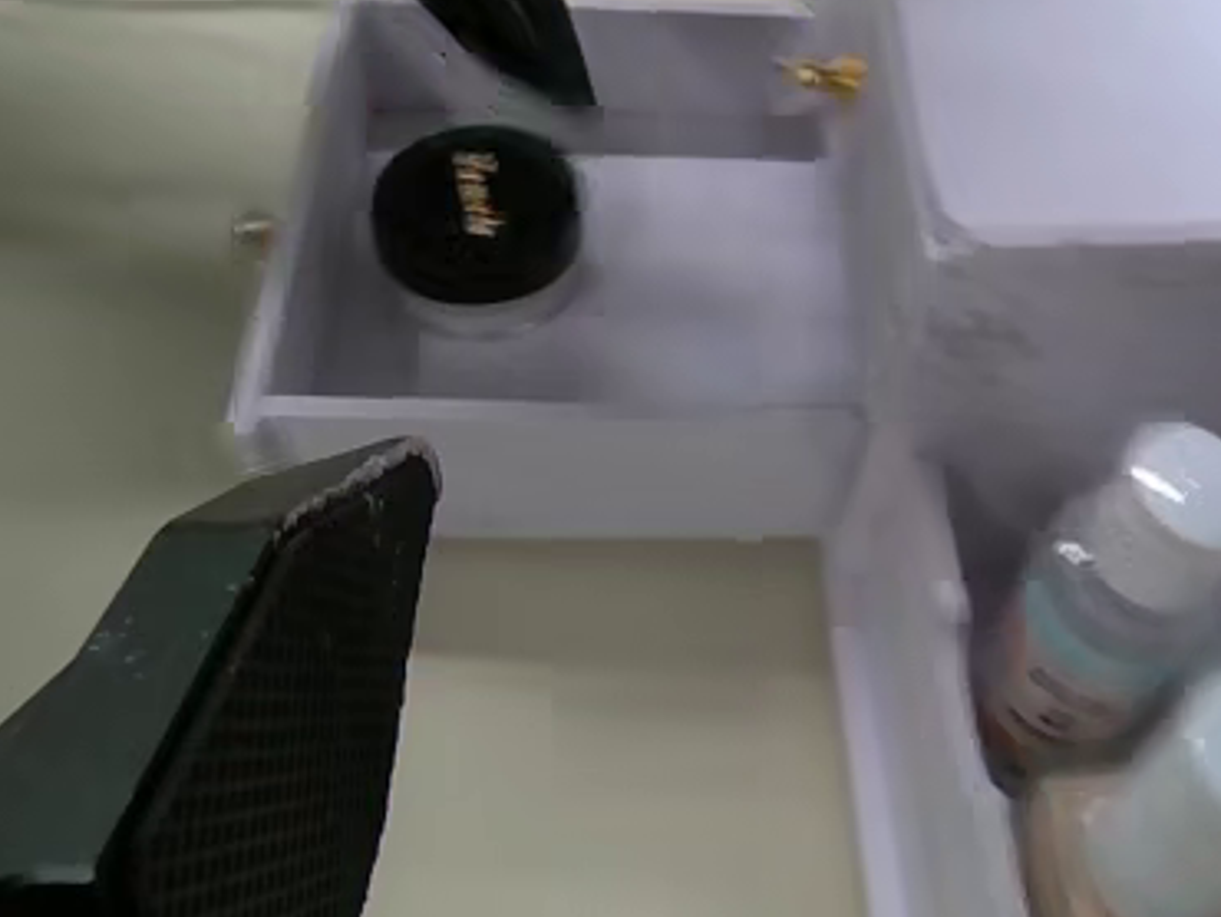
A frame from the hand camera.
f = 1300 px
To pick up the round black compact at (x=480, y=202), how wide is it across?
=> 50 mm
